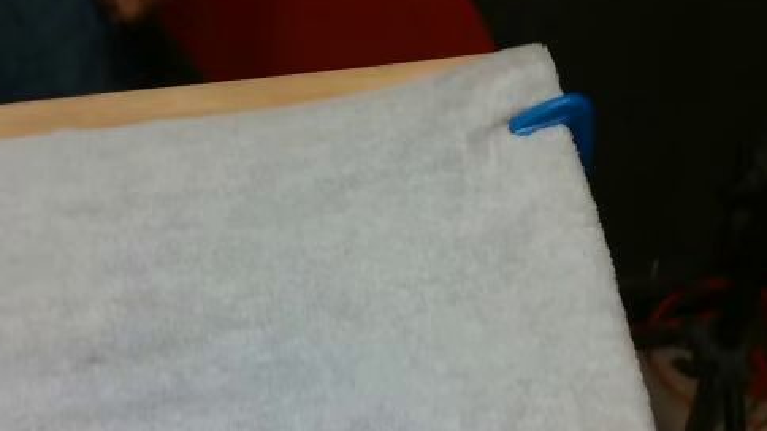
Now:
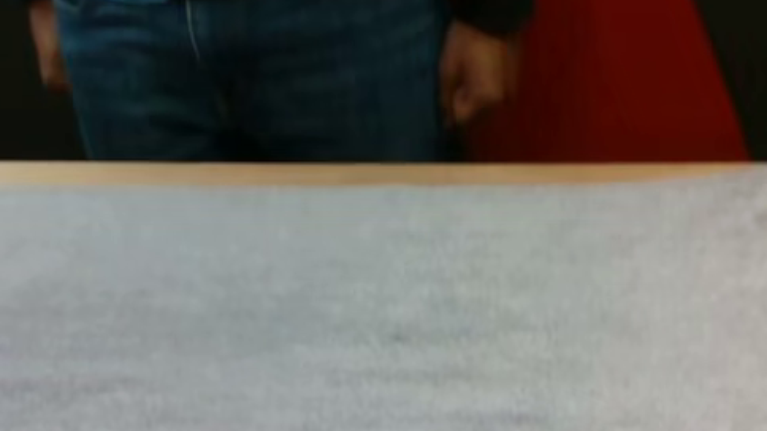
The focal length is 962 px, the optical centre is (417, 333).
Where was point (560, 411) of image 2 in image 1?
[285, 429]
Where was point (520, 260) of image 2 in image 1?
[222, 227]
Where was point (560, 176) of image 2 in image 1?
[255, 99]
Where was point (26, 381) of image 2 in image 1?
out of view
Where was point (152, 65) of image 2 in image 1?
out of view
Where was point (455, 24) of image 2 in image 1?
out of view
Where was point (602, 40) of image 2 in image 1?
out of view
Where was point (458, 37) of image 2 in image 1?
out of view
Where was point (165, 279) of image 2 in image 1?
out of view
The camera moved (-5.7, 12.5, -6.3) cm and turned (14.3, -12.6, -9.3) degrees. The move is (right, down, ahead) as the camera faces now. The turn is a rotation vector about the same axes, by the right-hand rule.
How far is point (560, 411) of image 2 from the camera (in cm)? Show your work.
Match in image 1: (285, 429)
Lens distortion: small
Corrected for the turn = (285, 429) rotated by (-14.3, 12.6, 9.3) degrees = (462, 674)
Disparity in y = 674 - 411 = 263 px
Pixels from centre = 674 - 333 = 341 px
Depth = (focal length · move down - pixels from centre · move ahead) / disparity = (962 · 12.5 - 341 · (-6.3)) / 263 = (12025 - (-2148.3)) / 263 = 14173.3 / 263 = 53.9 cm
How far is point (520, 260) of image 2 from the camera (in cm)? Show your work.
Match in image 1: (222, 227)
Lens distortion: small
Corrected for the turn = (222, 227) rotated by (-14.3, 12.6, 9.3) degrees = (436, 455)
Disparity in y = 455 - 260 = 195 px
Pixels from centre = 455 - 333 = 122 px
Depth = (focal length · move down - pixels from centre · move ahead) / disparity = (962 · 12.5 - 122 · (-6.3)) / 195 = (12025 - (-768.6)) / 195 = 12793.6 / 195 = 65.6 cm
